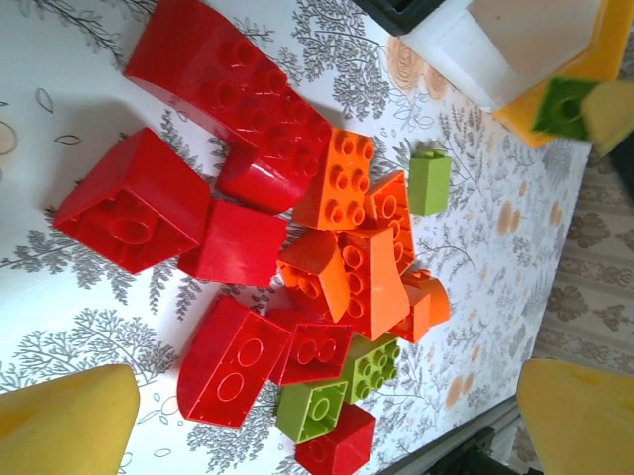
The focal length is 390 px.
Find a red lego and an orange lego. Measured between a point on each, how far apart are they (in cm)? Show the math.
Red lego: pixel (232, 356), depth ~ 16.0 cm
Orange lego: pixel (311, 262), depth ~ 18.0 cm
Offset across the image ~ 5.0 cm
Depth offset = 18.0 - 16.0 = 2.0 cm
Straight-line distance = sqrt(offset across the image**2 + depth offset**2) = sqrt(5.0**2 + 2.0**2) = 5.4 cm
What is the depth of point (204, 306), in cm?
16.9
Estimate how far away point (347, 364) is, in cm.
23.6
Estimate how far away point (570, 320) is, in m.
0.695
